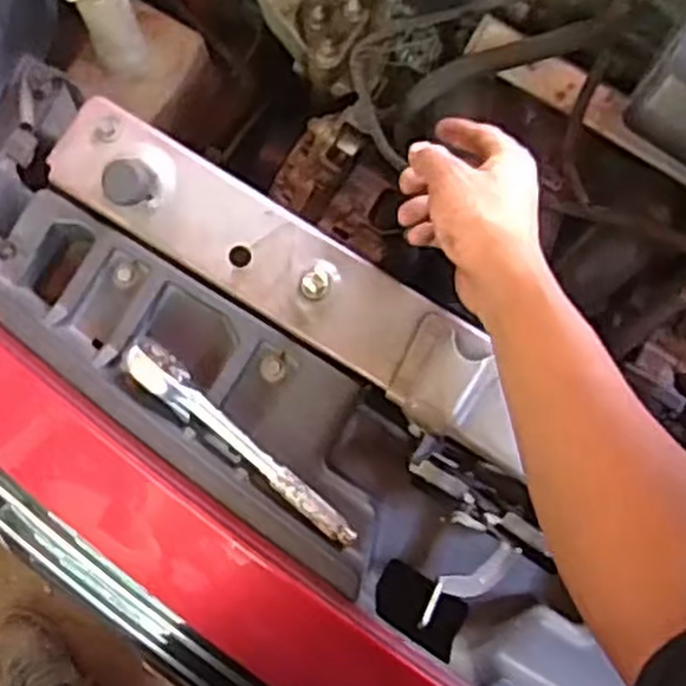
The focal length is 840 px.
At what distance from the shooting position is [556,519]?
0.45 m

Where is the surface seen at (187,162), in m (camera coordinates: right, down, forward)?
(-0.107, -0.123, 0.583)

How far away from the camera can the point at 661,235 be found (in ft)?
2.05

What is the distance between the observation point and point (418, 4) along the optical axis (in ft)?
2.29

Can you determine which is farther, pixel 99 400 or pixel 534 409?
pixel 99 400

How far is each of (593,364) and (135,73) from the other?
0.49 meters

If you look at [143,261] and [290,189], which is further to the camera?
[290,189]

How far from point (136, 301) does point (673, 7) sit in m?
0.42

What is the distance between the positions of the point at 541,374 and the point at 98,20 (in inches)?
17.51

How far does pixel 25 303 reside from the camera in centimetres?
57.1

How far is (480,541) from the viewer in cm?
59.8

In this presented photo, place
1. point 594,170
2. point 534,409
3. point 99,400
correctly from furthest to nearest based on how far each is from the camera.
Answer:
point 594,170 > point 99,400 > point 534,409

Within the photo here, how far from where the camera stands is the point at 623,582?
1.337 ft

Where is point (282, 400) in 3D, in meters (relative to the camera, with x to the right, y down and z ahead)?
(-0.042, 0.040, 0.580)

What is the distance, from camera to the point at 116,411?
552 millimetres

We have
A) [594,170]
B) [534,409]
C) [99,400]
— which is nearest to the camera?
[534,409]

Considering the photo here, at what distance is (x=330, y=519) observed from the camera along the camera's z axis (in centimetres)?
55.1

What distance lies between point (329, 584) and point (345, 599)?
1.4cm

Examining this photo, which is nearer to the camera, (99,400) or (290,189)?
(99,400)

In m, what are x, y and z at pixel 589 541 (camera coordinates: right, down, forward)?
(0.123, 0.099, 0.426)

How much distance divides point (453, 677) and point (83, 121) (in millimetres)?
448

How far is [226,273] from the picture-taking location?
1.906ft

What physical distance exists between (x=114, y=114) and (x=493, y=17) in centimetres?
30.0
